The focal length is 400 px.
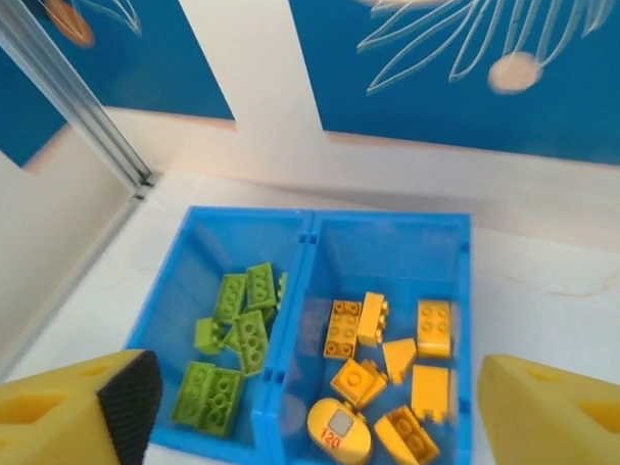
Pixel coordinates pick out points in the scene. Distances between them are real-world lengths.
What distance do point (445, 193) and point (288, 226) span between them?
0.190m

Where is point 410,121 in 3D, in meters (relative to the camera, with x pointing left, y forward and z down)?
(-0.102, 0.405, -0.113)

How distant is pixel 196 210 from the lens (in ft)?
1.509

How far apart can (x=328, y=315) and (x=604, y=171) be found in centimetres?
29.9

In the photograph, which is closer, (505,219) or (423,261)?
(423,261)

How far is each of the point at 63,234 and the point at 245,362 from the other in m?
0.418

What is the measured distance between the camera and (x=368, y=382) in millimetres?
391

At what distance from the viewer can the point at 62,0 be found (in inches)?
18.18

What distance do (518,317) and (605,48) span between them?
25.9 centimetres

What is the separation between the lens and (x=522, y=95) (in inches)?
13.18

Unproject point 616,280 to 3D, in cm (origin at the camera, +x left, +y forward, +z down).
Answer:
(-32.2, 41.6, 5.0)

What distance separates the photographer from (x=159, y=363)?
41.6 cm

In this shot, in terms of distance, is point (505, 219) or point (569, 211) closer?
point (569, 211)

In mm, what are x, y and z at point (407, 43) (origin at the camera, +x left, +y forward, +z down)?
(-83, 339, -161)

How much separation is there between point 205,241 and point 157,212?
0.672 feet

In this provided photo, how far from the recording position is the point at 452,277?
415 mm

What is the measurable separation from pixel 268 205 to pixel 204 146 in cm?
13.1

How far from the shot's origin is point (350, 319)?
43.3 centimetres

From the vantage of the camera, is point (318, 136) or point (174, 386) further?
point (318, 136)

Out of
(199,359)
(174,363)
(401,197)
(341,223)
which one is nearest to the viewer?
(341,223)

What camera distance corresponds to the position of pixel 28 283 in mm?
613

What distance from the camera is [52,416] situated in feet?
0.210

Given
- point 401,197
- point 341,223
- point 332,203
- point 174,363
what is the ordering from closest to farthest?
1. point 341,223
2. point 174,363
3. point 401,197
4. point 332,203
